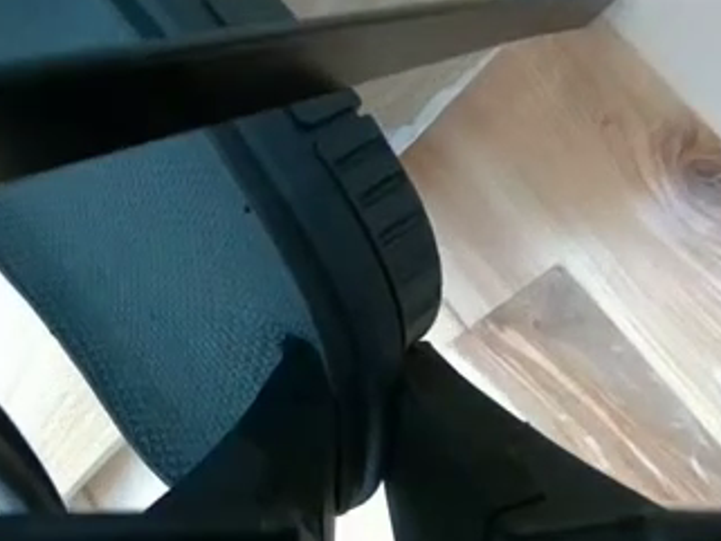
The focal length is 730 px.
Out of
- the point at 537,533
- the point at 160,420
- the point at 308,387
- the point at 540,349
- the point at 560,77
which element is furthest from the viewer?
the point at 540,349

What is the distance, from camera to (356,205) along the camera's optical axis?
8.9 cm

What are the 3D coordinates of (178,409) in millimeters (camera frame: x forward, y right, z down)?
(136, -34, 26)

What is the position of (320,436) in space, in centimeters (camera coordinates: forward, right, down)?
(7.6, -0.4, 1.7)

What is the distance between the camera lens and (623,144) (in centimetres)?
16.2

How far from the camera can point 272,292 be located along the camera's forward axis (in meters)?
0.111

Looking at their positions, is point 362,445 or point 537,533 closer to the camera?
point 537,533

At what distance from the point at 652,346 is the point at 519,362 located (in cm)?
3.3

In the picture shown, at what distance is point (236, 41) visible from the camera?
64 millimetres

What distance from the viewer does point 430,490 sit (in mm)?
85

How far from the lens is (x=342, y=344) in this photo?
0.088 meters

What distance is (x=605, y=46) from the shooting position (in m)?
0.157

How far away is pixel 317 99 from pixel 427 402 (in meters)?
0.038

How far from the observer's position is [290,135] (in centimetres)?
8.4

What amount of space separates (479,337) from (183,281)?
10.0 centimetres

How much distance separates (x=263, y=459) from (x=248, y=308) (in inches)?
1.94

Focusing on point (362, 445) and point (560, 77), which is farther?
point (560, 77)

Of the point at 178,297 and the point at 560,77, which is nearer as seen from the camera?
the point at 178,297

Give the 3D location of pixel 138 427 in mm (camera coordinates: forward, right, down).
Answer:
(144, -45, 32)

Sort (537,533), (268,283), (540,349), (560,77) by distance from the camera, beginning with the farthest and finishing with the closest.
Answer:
(540,349) > (560,77) > (268,283) > (537,533)

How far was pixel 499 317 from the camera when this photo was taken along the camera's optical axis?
0.632ft

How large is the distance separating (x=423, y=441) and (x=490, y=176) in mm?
107

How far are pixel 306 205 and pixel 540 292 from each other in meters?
0.112
